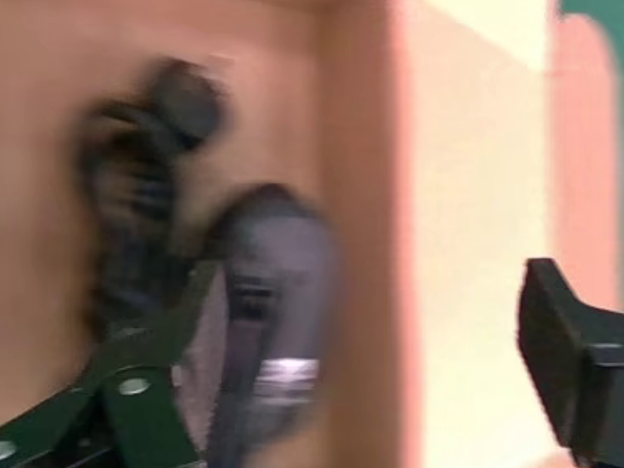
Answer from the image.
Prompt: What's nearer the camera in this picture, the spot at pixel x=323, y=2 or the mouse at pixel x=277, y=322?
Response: The mouse at pixel x=277, y=322.

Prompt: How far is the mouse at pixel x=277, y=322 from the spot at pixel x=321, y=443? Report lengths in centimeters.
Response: 7.4 centimeters.

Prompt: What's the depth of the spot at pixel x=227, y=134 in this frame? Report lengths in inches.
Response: 11.5 inches.

